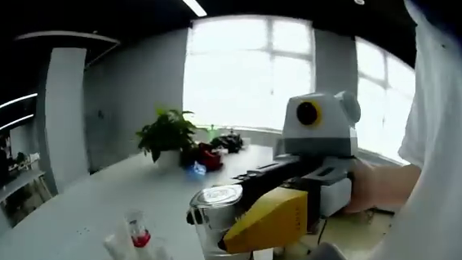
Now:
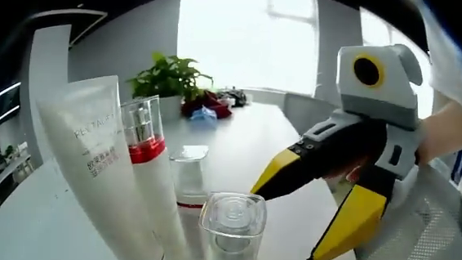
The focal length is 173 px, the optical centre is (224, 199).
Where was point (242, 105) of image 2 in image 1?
[237, 150]
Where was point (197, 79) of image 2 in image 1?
[193, 133]
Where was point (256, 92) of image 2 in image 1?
[255, 134]
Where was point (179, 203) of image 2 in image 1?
out of view
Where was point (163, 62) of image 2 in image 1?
[165, 117]
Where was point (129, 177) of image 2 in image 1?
[135, 255]
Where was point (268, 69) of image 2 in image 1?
[267, 109]
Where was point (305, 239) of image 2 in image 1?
out of view
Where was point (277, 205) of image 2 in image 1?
out of view
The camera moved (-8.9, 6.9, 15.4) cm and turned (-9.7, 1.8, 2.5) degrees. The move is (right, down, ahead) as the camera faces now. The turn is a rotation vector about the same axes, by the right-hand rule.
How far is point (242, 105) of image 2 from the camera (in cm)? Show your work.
Same point in image 1: (237, 150)
Lens distortion: too large to triangulate
Depth ≈ 119.8 cm
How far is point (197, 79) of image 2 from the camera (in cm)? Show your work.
Same point in image 1: (193, 133)
Lens distortion: too large to triangulate
Depth ≈ 70.0 cm
